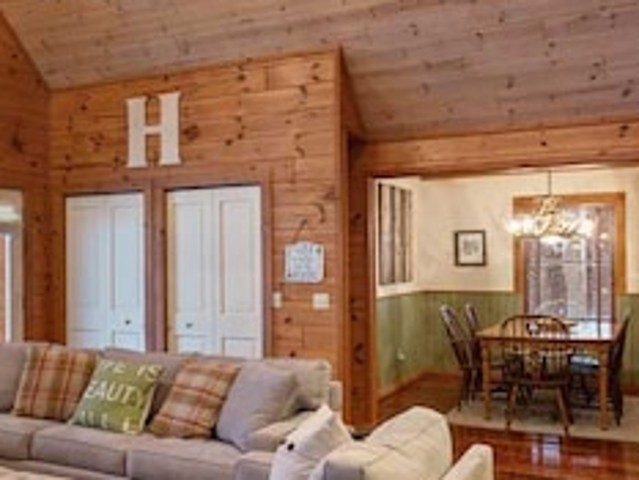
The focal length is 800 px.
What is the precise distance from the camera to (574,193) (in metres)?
10.1

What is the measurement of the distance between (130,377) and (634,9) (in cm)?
390

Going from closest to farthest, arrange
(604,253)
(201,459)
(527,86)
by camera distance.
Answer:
(201,459)
(527,86)
(604,253)

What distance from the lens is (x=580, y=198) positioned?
33.0 ft

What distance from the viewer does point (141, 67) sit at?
674 centimetres

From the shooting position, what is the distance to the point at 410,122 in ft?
22.5

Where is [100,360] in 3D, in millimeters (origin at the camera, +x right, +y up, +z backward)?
(-1306, -719, -4592)

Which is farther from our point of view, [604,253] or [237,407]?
[604,253]

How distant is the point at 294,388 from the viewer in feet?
13.7

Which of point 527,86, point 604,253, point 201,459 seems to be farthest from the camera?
point 604,253

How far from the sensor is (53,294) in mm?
7068

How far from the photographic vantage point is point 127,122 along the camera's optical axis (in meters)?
6.87

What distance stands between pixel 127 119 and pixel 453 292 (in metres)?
5.16

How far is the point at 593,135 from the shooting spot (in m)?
6.57

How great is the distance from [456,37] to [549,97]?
0.89m

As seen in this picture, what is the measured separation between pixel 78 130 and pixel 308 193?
7.59 ft

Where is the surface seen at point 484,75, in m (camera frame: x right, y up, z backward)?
(1.12, 1.20, -6.31)

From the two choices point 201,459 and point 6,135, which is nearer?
point 201,459

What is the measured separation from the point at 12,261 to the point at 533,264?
6.17 m

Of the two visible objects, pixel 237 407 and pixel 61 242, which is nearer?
pixel 237 407

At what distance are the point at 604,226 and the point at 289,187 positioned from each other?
4.93m

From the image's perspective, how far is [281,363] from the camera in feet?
14.2

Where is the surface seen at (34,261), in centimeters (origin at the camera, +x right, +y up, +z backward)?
(-259, -20, -693)
